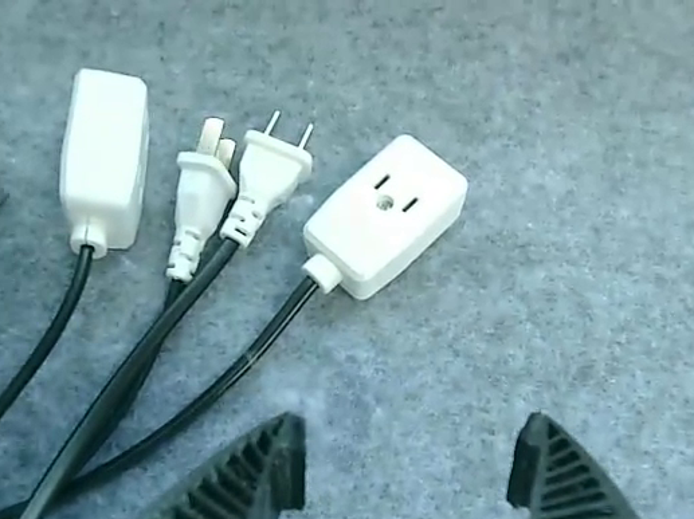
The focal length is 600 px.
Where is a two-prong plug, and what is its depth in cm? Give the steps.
Pixel: (273, 168)
Edge pixels: (239, 173), (295, 188)
Size in pixels = √((295 − 239)² + (188 − 173)²) = 58 px
True size ≈ 1.8 cm
Depth = focal length × true size / size in pixels = 600 × 1.8 / 58 = 18.6 cm
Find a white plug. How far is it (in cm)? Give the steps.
Pixel: (383, 217)
Edge pixels: (317, 281), (442, 160)
Size in pixels = √((442 − 317)² + (281 − 160)²) = 174 px
True size ≈ 5.5 cm
Depth = focal length × true size / size in pixels = 600 × 5.5 / 174 = 19.0 cm
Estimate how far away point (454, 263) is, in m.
0.20
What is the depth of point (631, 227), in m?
0.21
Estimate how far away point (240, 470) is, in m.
0.11
